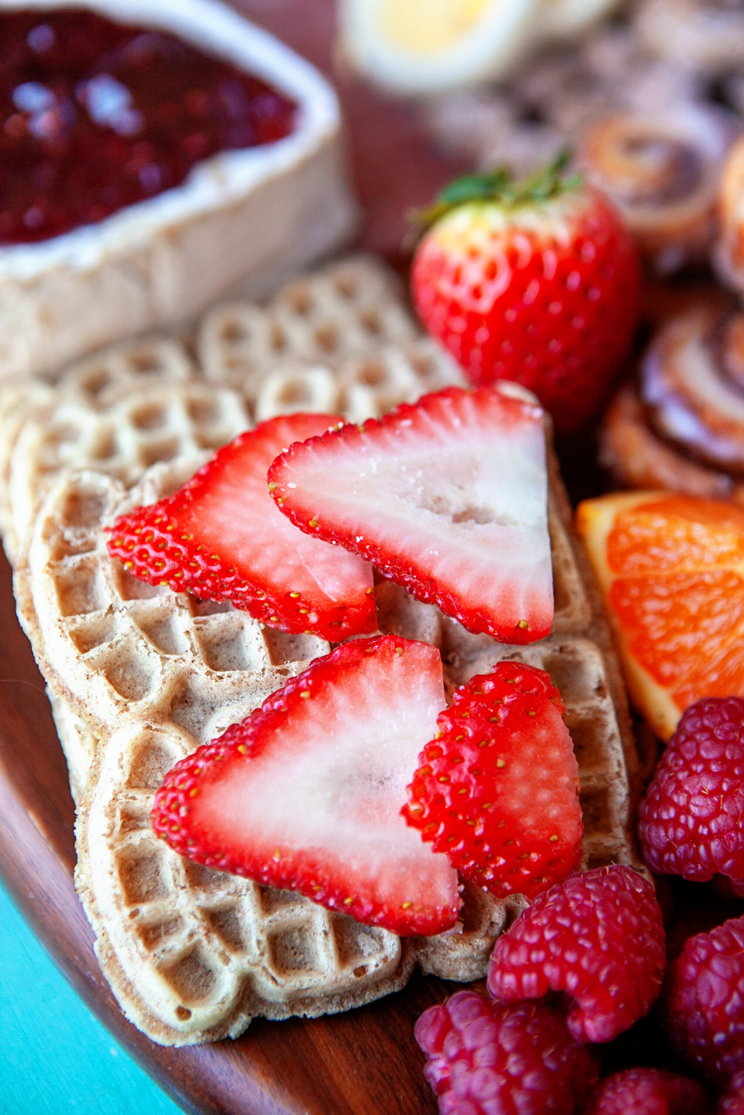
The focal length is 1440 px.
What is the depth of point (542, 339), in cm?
24.6
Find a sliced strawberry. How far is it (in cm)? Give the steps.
Location: (324, 788)
Edges: (234, 873), (439, 675)
Size in the image = √((439 - 234)² + (873 - 675)²) = 285 px
Actual size ≈ 3.7 cm
Depth = focal length · actual size / size in the image = 1440 · 3.7 / 285 = 18.7 cm
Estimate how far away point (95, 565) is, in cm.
21.9
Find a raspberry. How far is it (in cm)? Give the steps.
Location: (587, 951)
Edges: (491, 994), (660, 918)
Size in the image = √((660 - 491)² + (994 - 918)²) = 185 px
Actual size ≈ 2.3 cm
Depth = focal length · actual size / size in the image = 1440 · 2.3 / 185 = 17.9 cm
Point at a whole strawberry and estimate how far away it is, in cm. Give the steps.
Location: (530, 285)
Edges: (461, 178), (603, 397)
Size in the image = √((603 - 461)² + (397 - 178)²) = 261 px
Actual size ≈ 4.4 cm
Depth = focal length · actual size / size in the image = 1440 · 4.4 / 261 = 24.3 cm
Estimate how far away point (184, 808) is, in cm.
18.6
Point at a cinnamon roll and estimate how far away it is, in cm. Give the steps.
Location: (663, 175)
Edges: (643, 113), (687, 262)
Size in the image = √((687 - 643)² + (262 - 113)²) = 155 px
Actual size ≈ 3.1 cm
Depth = focal length · actual size / size in the image = 1440 · 3.1 / 155 = 28.8 cm
